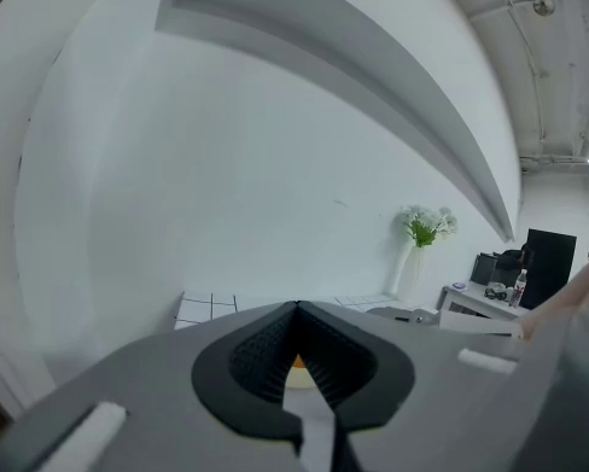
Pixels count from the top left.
Prompt: Of the spot at pixel (313, 155) and the spot at pixel (319, 274), which is a longer way from the camera?
Response: The spot at pixel (319, 274)

Prompt: How far from the camera would you say the spot at pixel (392, 77) is?
Response: 39.4 cm

Prompt: Can you tell how far the spot at pixel (419, 296) is from the camera?
Response: 80.3 cm

Prompt: I need to know which of the spot at pixel (385, 126) and the spot at pixel (281, 110) is farther from the camera.
Response: The spot at pixel (385, 126)

